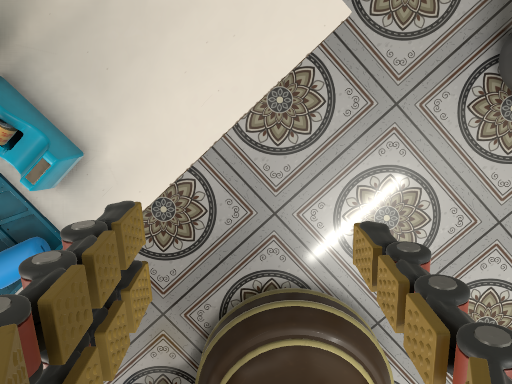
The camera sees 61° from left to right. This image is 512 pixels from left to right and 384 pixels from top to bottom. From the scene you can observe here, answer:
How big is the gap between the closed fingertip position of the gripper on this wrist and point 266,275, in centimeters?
111.6

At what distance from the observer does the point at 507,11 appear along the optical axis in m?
1.138

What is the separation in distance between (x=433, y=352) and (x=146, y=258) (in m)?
1.217

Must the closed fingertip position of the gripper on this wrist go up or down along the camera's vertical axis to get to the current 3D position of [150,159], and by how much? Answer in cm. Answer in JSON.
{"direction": "up", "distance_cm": 6.2}

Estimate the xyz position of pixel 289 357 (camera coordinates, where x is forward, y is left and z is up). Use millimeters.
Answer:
(1052, -81, -398)

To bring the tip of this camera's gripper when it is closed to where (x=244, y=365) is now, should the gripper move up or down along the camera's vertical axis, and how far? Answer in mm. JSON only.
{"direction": "down", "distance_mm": 399}

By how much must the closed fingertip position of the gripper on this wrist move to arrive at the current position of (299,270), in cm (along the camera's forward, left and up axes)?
(109.1, -12.7, -19.8)

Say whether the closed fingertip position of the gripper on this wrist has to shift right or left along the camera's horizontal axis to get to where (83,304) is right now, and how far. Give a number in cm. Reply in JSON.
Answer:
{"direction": "left", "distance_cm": 4.4}

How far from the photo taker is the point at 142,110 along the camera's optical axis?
454mm

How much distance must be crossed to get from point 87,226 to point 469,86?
1236 mm

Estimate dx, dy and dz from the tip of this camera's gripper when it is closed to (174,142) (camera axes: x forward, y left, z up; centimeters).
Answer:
(29.2, 8.3, 7.9)

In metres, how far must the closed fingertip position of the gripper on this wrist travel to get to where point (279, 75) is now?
0.316

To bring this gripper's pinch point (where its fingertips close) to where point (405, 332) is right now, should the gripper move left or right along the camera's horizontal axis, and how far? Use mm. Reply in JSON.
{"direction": "right", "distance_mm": 45}

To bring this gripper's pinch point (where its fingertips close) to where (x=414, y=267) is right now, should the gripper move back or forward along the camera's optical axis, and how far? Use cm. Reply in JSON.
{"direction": "back", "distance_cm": 2.7}

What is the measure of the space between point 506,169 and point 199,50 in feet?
3.500

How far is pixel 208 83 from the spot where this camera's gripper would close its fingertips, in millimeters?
318

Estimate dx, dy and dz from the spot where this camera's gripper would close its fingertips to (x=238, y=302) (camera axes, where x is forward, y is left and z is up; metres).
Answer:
(1.109, 0.049, -0.295)

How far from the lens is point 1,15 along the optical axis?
0.442 metres

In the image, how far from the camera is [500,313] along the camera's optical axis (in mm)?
1267

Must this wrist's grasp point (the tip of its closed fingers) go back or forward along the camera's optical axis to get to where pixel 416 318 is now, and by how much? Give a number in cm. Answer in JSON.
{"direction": "back", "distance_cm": 5.1}
